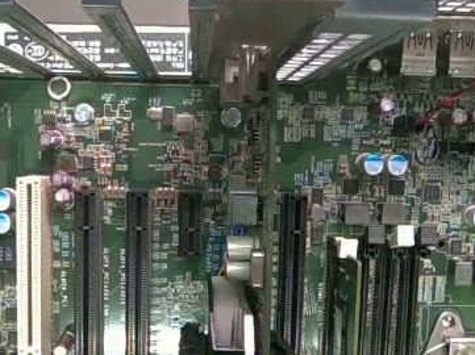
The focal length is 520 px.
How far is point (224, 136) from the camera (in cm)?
20.8
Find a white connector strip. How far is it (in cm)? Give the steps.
Pixel: (32, 188)
Edges: (18, 287), (51, 287)
Size in the image = 51 - 18 = 33 px
Real size ≈ 1.2 cm
Distance from the camera = focal length · real size / size in the image = 520 · 1.2 / 33 = 18.9 cm
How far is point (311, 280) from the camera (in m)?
0.212
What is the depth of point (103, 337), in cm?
21.1
